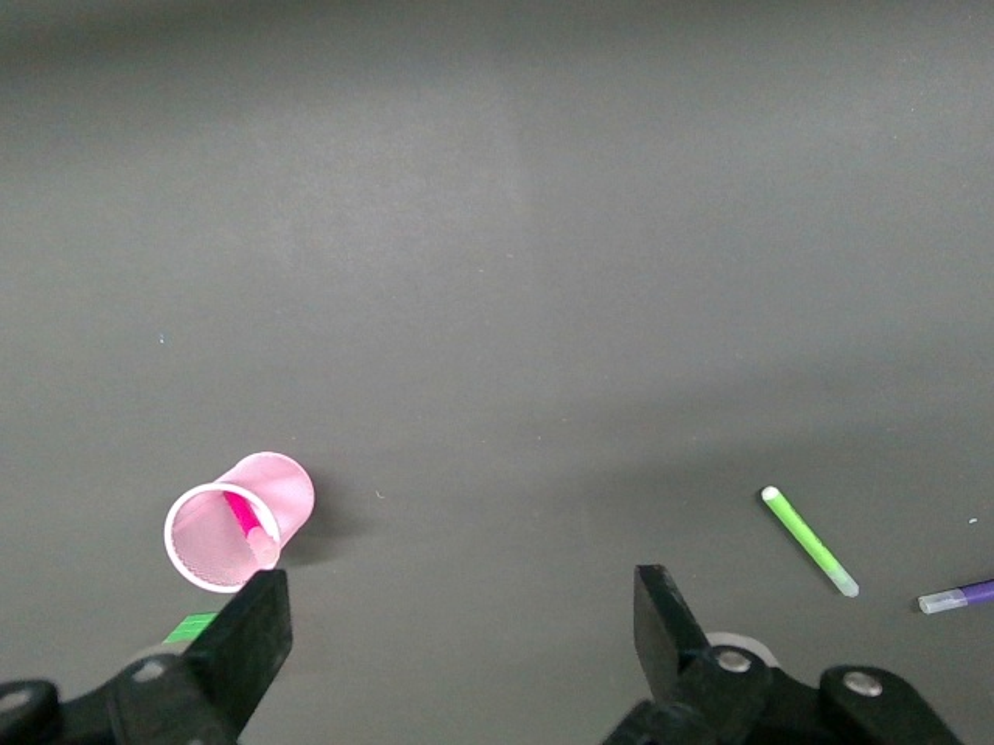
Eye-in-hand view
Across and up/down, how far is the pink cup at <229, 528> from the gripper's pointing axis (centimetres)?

22.8cm to the left, 9.9cm down

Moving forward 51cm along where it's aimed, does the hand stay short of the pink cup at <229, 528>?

No

